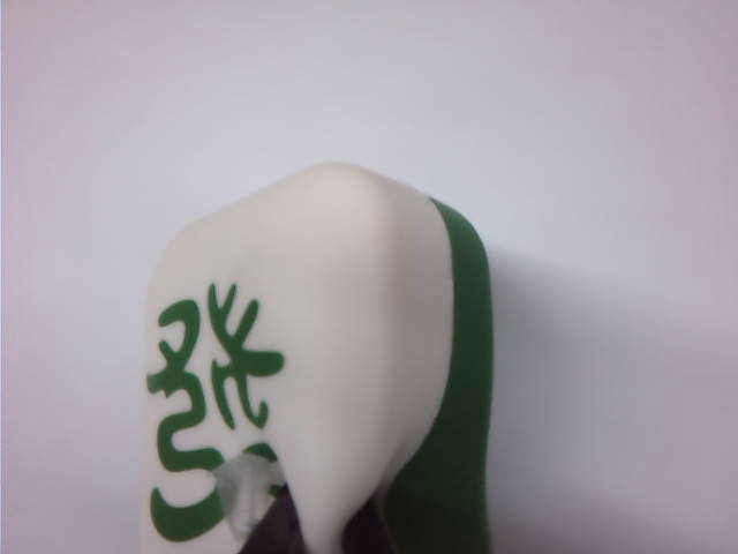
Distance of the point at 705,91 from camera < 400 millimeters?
Yes

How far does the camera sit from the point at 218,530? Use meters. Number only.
0.096

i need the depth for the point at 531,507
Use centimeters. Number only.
16.3

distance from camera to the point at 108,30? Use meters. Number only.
0.240

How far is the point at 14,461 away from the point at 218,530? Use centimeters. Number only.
16.5

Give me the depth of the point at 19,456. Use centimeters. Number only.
20.9

